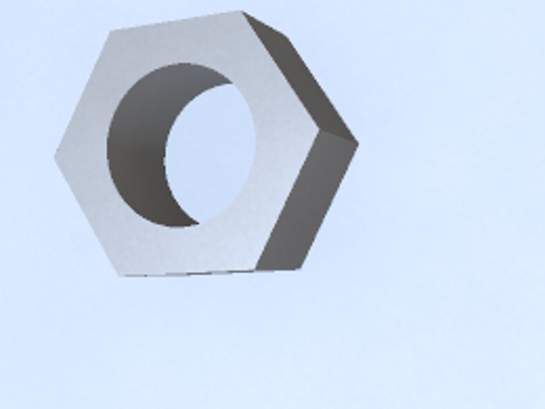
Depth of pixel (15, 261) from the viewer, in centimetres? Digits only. 16.4
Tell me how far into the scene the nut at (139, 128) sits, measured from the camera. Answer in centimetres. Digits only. 14.7
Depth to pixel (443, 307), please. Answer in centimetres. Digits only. 14.1
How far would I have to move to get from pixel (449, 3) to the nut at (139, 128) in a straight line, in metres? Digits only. 0.044
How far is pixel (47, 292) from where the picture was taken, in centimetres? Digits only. 16.2
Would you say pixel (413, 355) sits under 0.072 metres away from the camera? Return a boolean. False
